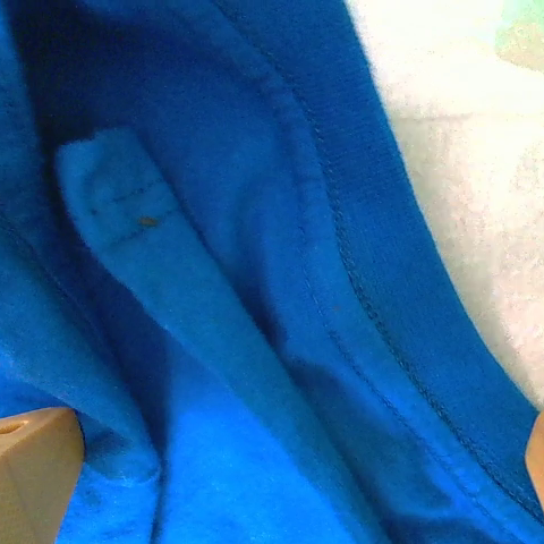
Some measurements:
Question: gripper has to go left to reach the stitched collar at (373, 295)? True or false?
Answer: false

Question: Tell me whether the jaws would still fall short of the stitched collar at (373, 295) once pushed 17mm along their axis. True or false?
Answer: false

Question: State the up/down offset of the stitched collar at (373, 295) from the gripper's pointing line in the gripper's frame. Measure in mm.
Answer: 29mm up.

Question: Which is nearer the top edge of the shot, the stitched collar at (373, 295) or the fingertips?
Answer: The stitched collar at (373, 295).

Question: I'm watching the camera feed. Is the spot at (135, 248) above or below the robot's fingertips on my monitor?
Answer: Above.

